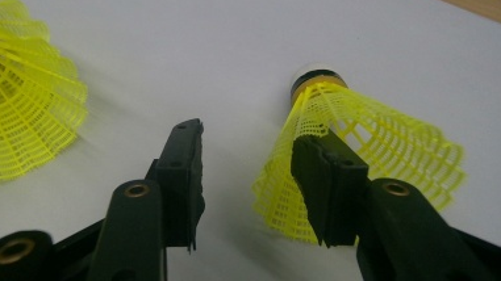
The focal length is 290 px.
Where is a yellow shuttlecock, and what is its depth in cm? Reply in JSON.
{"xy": [15, 91], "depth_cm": 13.3}
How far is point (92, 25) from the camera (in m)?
0.178
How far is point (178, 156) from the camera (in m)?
0.076
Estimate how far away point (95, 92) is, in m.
0.148
